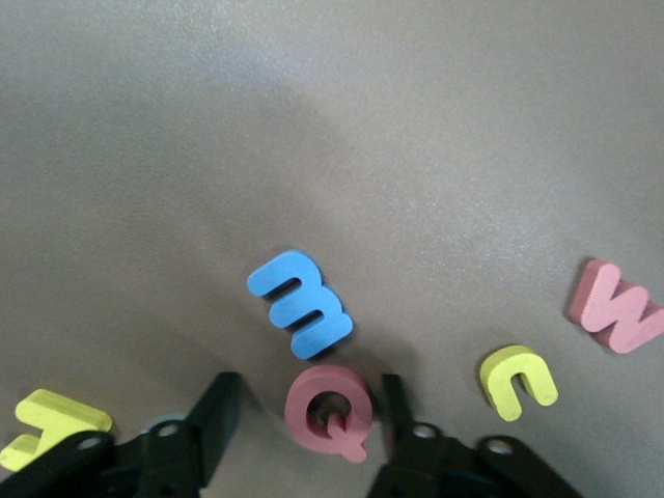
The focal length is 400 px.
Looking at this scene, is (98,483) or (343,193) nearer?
(98,483)

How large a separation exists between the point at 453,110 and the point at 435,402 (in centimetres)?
10.7

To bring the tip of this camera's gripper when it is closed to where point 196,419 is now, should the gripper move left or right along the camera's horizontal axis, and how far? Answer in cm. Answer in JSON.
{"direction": "left", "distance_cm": 3.3}

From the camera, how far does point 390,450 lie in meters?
0.127

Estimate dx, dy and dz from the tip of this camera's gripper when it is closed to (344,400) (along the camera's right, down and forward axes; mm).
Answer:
(14, -6, -12)

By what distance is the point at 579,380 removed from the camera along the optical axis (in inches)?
6.00

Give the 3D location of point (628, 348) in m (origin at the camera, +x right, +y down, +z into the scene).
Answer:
(0.105, 0.034, 0.143)

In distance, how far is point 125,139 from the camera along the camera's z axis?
136 millimetres

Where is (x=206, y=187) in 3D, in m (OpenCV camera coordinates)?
(-0.044, -0.023, 0.139)

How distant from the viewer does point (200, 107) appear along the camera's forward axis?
0.135m

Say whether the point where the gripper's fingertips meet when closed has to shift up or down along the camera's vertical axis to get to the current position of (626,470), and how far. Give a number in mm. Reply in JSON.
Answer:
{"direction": "down", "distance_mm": 24}

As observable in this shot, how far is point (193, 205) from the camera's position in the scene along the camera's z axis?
0.460 ft

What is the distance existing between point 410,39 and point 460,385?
0.124m

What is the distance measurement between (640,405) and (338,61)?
17.0cm

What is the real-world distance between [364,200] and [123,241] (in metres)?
0.086

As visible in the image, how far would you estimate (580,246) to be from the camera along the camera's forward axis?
0.144m

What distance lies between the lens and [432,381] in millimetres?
152

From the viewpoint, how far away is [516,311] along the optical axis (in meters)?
0.148

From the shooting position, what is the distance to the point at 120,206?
0.459ft

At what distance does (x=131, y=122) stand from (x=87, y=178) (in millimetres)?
25

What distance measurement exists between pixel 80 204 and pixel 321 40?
10.0 centimetres

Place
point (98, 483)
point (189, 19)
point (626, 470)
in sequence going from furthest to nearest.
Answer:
point (626, 470)
point (189, 19)
point (98, 483)

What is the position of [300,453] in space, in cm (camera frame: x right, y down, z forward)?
(-1.4, 7.8, 15.6)

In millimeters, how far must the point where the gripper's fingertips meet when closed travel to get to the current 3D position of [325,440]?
21

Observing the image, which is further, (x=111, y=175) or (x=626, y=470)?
(x=626, y=470)

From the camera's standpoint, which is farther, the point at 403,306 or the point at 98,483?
the point at 403,306

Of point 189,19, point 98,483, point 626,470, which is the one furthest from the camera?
point 626,470
